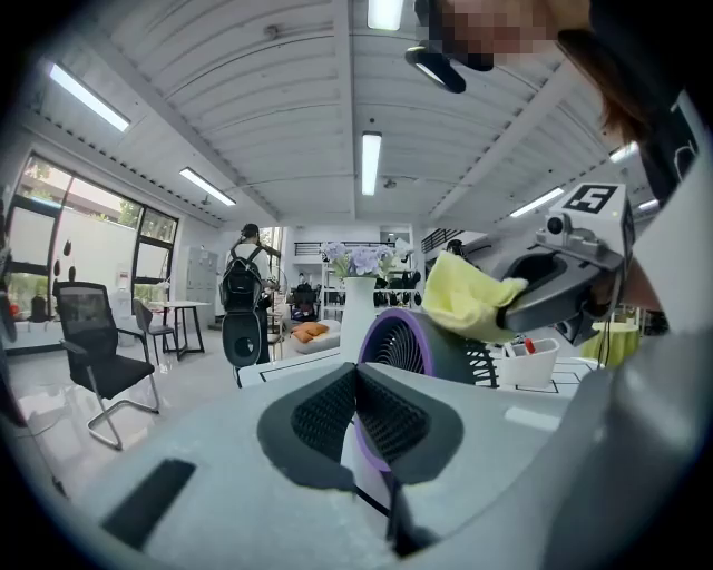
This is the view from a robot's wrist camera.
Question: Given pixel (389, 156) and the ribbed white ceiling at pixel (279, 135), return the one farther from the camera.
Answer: Pixel (389, 156)

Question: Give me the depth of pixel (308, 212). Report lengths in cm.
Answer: 384.1 centimeters

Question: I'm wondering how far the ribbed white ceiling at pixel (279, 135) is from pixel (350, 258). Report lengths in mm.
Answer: 2370 millimeters

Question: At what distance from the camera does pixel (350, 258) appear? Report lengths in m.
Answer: 0.359 meters

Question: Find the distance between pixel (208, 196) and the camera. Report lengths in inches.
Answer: 103.3 inches

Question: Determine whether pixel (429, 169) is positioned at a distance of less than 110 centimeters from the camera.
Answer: No

